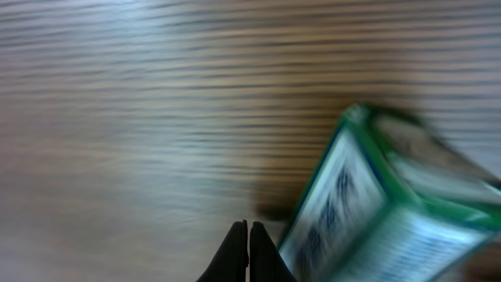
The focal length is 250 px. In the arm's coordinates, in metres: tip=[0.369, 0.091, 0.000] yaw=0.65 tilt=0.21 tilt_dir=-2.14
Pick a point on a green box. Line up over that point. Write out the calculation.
Green box: pixel (364, 207)
Spot straight below the gripper: (253, 210)
Offset right in the image ≈ 0.035 m
Offset up in the image ≈ 0.028 m
Image right, in the arm's axes = (cos(yaw), sin(yaw)) = (cos(0.65), sin(0.65)) = (0.796, 0.605)
Image up, in the arm's axes = (-sin(yaw), cos(yaw)) = (-0.605, 0.796)
Move = offset right × image right + offset up × image up = 0.035 × (0.796, 0.605) + 0.028 × (-0.605, 0.796) = (0.011, 0.043) m
Target = tip + move = (0.369, 0.091) + (0.011, 0.043) = (0.380, 0.134) m
Length of the move = √(0.011² + 0.043²) = 0.044 m
Lined up already (within 0.02 m)? 0.044 ≥ 0.02, so no
